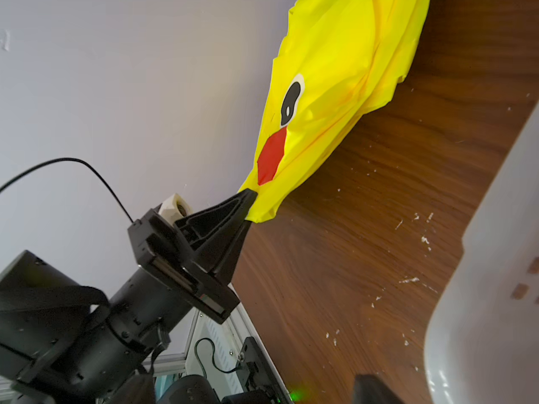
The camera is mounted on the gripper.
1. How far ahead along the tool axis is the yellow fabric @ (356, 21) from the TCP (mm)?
210 mm.
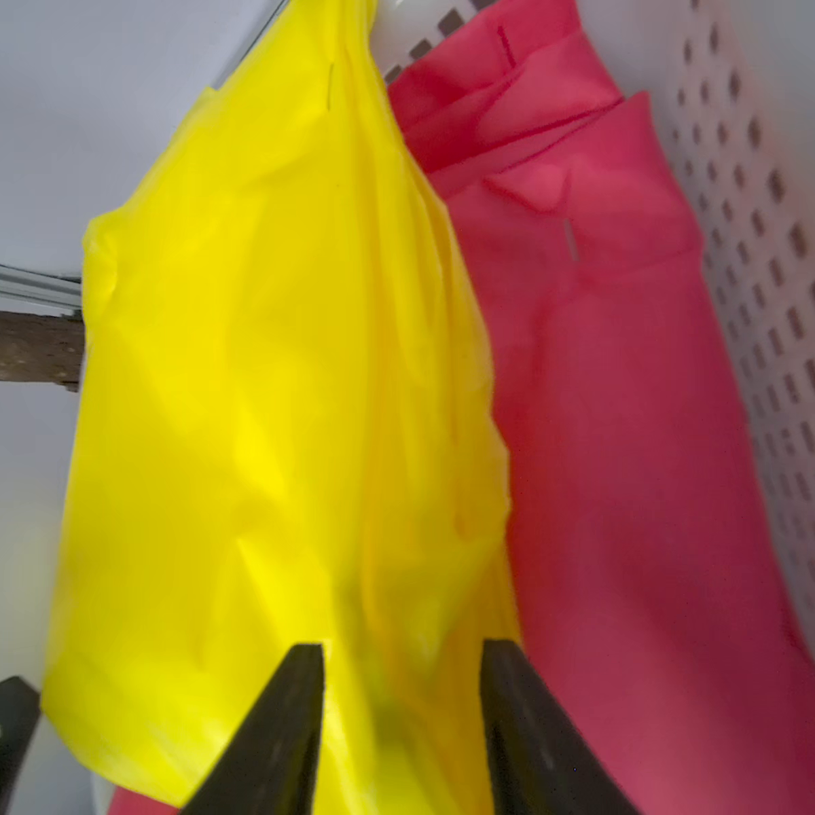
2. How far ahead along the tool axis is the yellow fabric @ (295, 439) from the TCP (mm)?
32 mm.
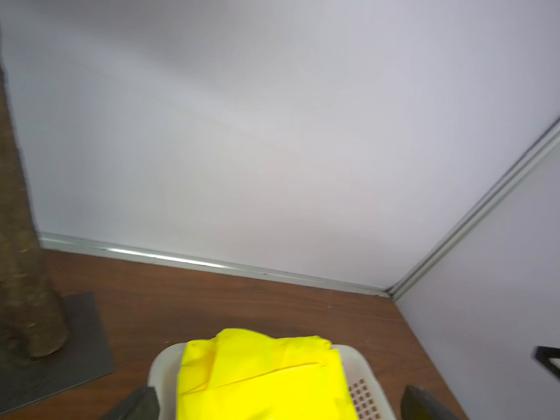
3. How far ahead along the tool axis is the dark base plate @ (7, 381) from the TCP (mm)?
138 mm.
